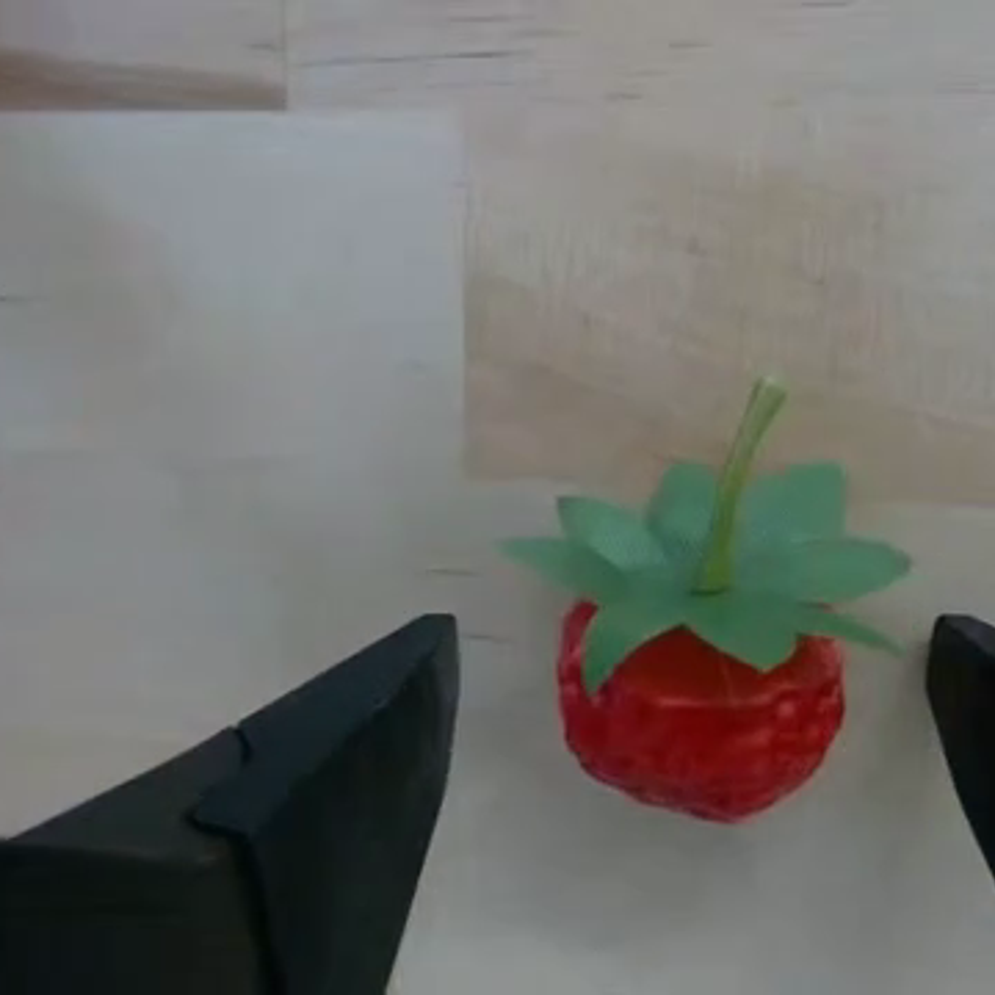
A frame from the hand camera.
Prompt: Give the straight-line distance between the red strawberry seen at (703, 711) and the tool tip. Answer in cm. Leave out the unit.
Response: 2.4

